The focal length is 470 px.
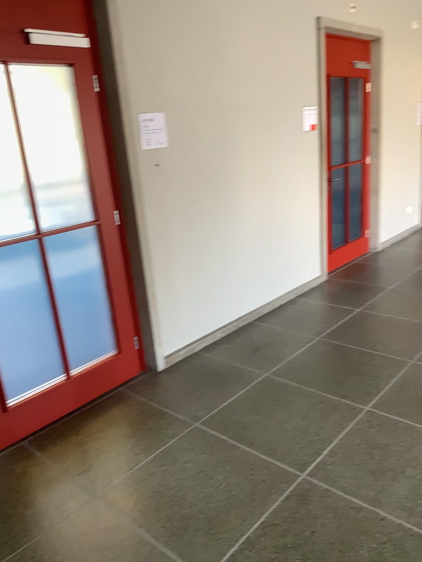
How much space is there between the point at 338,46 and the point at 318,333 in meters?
3.05

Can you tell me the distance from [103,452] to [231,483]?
28.1 inches

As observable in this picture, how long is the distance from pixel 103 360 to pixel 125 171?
47.8 inches

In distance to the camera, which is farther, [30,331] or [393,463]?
[30,331]

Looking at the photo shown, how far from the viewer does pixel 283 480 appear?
214 cm

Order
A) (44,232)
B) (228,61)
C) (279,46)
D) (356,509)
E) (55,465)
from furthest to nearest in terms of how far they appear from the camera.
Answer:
(279,46) > (228,61) > (44,232) > (55,465) > (356,509)

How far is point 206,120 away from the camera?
333 cm

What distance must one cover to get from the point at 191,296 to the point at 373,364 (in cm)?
135

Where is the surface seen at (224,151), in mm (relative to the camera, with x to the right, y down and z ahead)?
(106, -927, 3518)

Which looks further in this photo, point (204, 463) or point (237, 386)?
point (237, 386)

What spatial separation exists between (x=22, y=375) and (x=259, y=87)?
108 inches

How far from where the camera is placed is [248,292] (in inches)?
156

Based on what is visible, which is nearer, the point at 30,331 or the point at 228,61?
the point at 30,331

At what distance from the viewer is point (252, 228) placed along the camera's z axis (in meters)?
3.90

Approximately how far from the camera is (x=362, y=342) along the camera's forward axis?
343 cm

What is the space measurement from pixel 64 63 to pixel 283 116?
2.06 metres

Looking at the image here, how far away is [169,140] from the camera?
10.2 feet

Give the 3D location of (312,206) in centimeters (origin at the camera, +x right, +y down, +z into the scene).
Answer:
(100, -67, 457)

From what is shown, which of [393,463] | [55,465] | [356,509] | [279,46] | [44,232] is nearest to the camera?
[356,509]

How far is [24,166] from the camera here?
7.95 ft

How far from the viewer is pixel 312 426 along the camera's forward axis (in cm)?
252

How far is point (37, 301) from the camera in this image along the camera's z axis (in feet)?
8.78

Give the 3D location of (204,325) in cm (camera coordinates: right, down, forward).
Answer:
(-4, 39, 360)
